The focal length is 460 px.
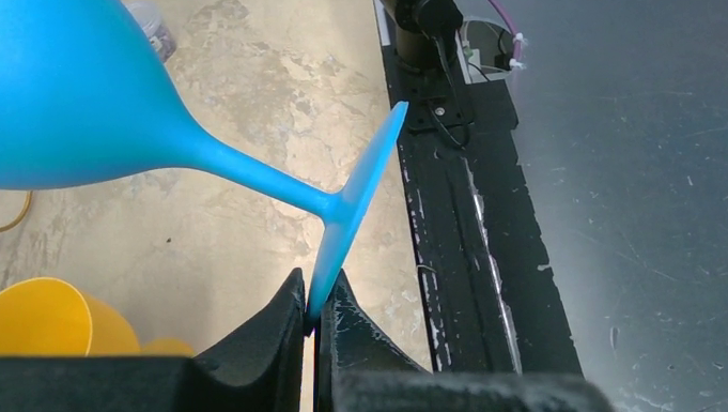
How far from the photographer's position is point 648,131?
1.498 ft

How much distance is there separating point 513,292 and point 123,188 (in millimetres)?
407

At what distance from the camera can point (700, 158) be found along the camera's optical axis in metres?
0.439

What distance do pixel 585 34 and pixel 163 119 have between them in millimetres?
524

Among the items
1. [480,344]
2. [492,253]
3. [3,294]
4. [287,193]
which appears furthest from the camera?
[492,253]

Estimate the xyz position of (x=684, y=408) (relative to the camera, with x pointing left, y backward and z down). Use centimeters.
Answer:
(-23.9, -35.0, 15.0)

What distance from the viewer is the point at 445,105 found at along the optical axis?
481 millimetres

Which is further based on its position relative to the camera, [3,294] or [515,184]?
[515,184]

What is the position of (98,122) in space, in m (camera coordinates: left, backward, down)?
(0.065, -0.110, -0.021)

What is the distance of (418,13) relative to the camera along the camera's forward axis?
397 millimetres

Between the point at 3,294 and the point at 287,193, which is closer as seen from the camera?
the point at 287,193

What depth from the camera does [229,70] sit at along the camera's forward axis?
54.7 centimetres

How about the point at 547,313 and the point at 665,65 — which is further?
the point at 665,65

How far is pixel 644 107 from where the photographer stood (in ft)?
1.537

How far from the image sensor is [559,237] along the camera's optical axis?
416 millimetres

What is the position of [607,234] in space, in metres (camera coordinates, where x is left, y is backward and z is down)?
(-0.215, -0.413, 0.025)

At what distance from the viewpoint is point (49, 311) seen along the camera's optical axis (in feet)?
0.947

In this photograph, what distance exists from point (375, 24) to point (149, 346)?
43.5cm

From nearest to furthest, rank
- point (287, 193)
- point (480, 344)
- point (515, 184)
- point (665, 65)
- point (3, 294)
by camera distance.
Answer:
point (287, 193), point (3, 294), point (480, 344), point (515, 184), point (665, 65)

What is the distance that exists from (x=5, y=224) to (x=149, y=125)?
487 mm

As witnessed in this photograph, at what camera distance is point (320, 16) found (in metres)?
0.576

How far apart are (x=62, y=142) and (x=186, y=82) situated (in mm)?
478

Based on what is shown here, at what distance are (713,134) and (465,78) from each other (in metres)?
0.241
